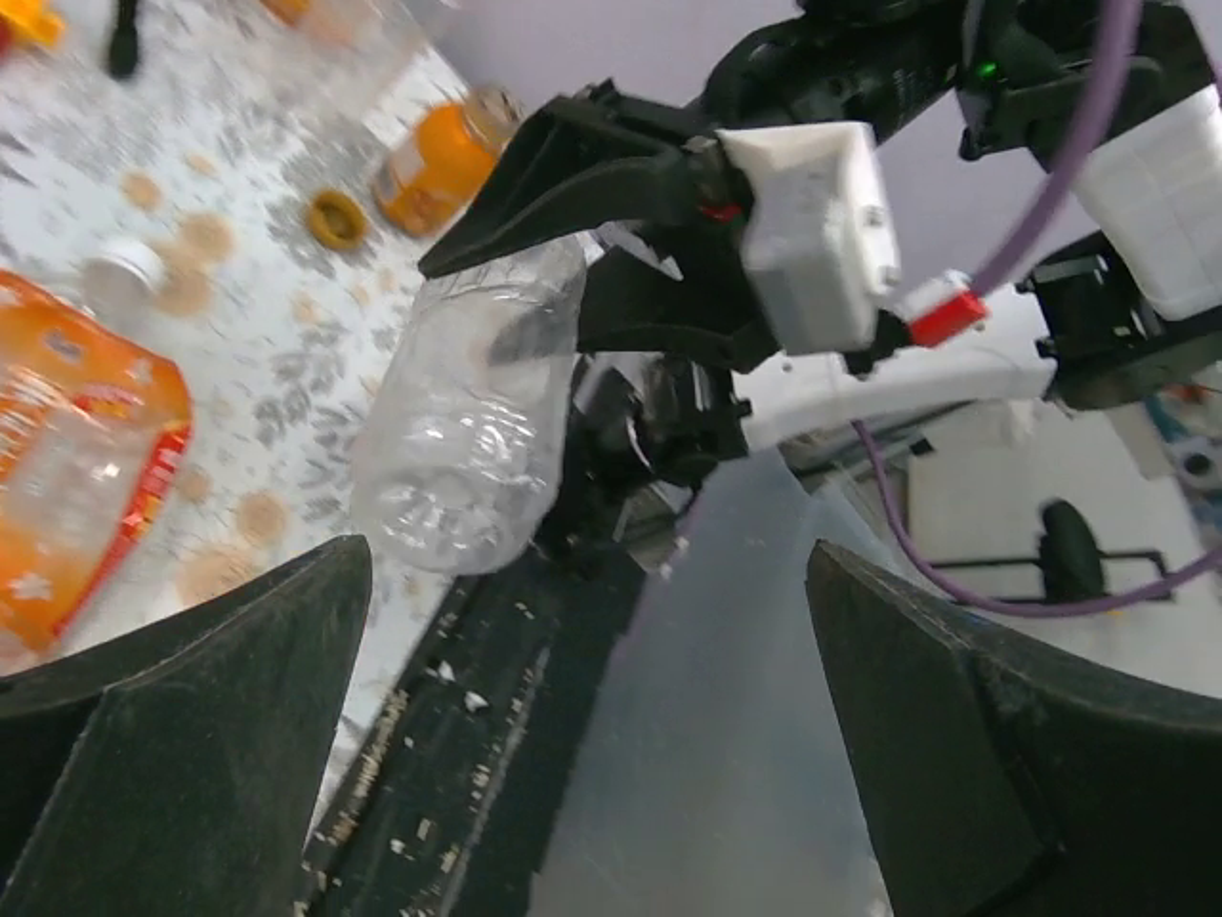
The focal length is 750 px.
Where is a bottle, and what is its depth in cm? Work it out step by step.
Position in the image: (443, 161)
Endpoints: (388, 218), (509, 96)
Apparent size = √((509 − 388)² + (218 − 96)²) = 172 px
Physical size ≈ 12.0 cm
Distance = focal length × physical size / apparent size = 750 × 12.0 / 172 = 52.3 cm
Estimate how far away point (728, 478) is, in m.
0.762
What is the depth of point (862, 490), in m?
0.992
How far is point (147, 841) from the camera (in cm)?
7.7
